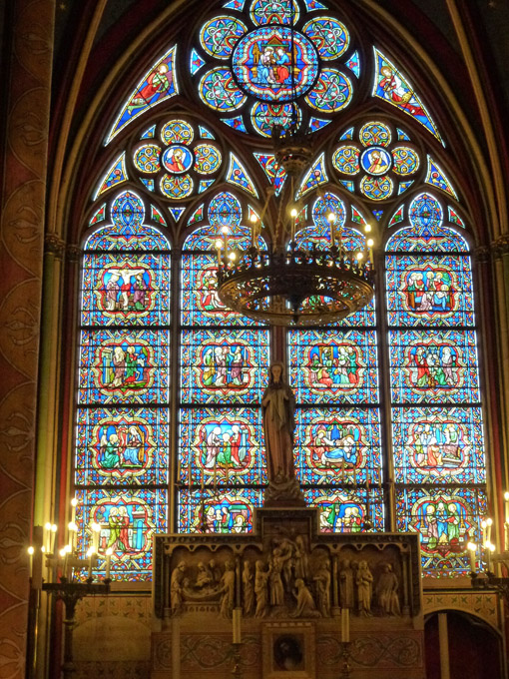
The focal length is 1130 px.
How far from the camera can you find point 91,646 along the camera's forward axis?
57.2 ft

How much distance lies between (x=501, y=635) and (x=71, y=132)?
11.0 meters

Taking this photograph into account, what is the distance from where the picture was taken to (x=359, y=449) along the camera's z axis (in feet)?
62.7

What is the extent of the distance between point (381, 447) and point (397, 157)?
18.3 ft

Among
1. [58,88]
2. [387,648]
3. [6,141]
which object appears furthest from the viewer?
[58,88]

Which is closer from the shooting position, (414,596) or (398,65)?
(414,596)

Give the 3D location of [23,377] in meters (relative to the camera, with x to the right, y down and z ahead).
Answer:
(-1.82, 0.30, 8.95)

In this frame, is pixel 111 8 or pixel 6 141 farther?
pixel 111 8

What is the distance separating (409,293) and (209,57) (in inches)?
229

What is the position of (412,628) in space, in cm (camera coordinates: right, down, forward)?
(226, 412, 1617)

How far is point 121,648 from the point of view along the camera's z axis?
1744cm

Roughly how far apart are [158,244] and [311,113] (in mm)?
3809

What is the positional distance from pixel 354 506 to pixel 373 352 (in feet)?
9.01

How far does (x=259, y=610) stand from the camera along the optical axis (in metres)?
16.1

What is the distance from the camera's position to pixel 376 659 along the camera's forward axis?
52.4ft

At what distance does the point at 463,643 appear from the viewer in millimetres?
18016

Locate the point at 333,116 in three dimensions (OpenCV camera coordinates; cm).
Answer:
(147, -414, 2106)

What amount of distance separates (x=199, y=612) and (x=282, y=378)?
12.3ft

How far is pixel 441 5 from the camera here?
66.3 feet

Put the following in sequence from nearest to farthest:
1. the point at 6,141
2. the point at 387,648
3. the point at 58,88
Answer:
1. the point at 6,141
2. the point at 387,648
3. the point at 58,88

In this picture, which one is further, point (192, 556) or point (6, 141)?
point (192, 556)

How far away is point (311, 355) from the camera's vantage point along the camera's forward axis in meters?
19.6

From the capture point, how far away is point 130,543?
722 inches
